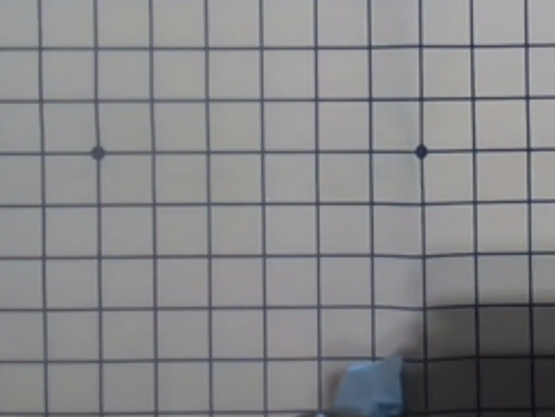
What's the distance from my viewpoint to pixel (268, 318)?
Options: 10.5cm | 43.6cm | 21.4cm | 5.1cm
43.6cm
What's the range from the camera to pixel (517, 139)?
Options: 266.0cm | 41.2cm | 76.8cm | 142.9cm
41.2cm
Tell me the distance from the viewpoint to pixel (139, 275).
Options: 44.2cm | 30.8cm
44.2cm
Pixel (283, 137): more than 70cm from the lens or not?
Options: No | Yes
No
